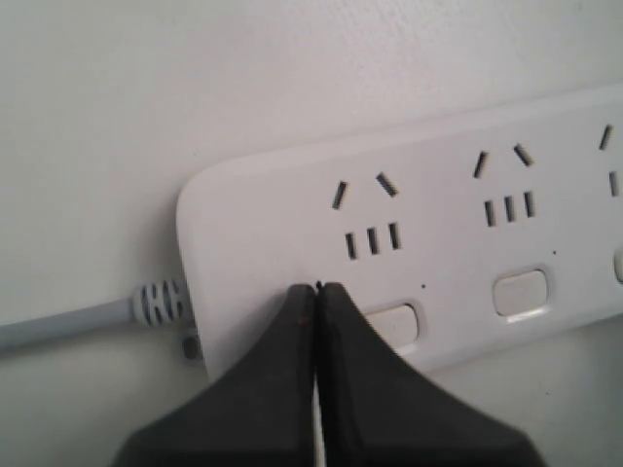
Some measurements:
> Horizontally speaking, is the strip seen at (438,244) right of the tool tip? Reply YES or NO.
YES
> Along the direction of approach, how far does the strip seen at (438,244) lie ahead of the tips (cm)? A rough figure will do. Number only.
2
